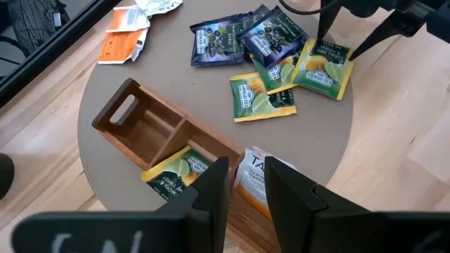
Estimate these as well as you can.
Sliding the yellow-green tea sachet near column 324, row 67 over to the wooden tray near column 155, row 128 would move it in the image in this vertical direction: down.
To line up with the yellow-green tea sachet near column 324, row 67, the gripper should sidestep right.
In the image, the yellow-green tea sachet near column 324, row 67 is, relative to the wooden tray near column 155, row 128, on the right.
